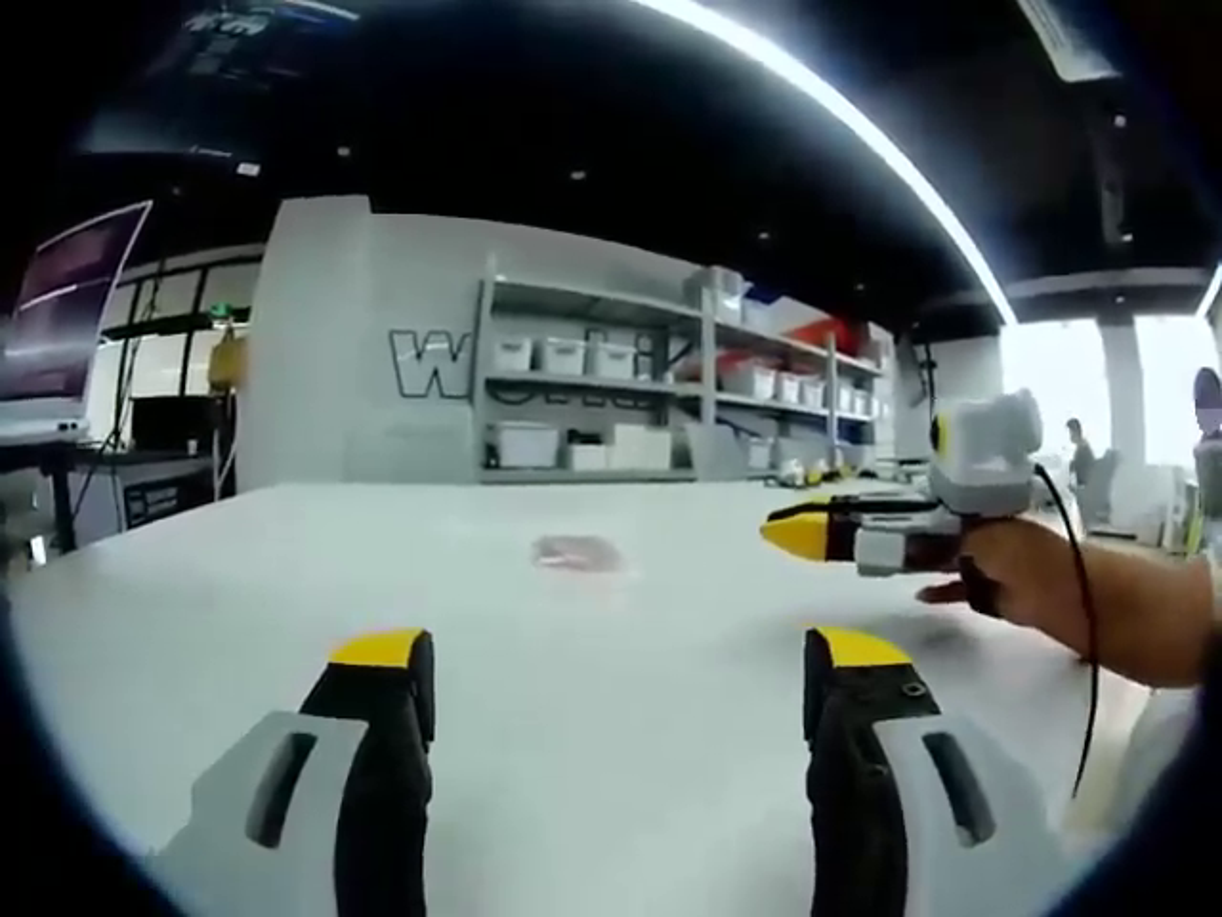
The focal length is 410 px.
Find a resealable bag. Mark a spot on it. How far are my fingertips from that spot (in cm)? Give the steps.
Where the fingertips would meet: pixel (609, 613), depth: about 12.4 cm
Resealable bag: pixel (577, 553), depth: about 42.4 cm
Forward = object depth - fingertip depth = 42.4 - 12.4 = 30.0 cm
Right of the fingertips: about -4.1 cm
Down from the fingertips: about 5.2 cm
Distance = sqrt(forward^2 + right^2 + down^2) = sqrt(30.0^2 + (-4.1)^2 + 5.2^2) = 30.7 cm
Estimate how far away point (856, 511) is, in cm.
22.8
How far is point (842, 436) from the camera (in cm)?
396.1
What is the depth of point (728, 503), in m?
0.899
